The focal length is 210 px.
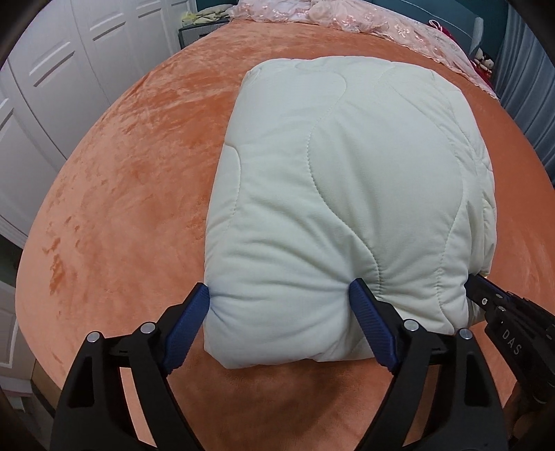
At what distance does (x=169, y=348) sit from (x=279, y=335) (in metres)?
0.055

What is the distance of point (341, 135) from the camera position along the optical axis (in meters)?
0.109

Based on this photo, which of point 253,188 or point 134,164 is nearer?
point 253,188

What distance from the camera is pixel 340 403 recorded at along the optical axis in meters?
0.121

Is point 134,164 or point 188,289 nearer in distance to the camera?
point 188,289

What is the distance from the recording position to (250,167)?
0.120 m

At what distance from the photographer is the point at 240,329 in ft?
0.327

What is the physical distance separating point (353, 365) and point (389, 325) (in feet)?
0.332

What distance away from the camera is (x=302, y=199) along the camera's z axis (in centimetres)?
10.6

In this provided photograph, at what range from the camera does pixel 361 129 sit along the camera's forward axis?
0.348ft

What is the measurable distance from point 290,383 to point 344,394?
47mm

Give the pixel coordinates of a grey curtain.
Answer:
(527, 86)

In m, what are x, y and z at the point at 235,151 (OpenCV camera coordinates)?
(-0.027, -0.049, 0.132)

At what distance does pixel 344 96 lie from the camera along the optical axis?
0.119m

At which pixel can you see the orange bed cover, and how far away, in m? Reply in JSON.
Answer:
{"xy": [121, 173], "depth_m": 0.229}

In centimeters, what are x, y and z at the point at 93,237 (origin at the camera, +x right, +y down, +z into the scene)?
(-21.8, 1.4, 18.4)

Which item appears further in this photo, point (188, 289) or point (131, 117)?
point (131, 117)

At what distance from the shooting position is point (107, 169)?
234 millimetres

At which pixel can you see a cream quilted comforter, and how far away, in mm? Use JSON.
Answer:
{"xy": [330, 173], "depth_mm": 107}

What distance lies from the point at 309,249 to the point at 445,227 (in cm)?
7.9
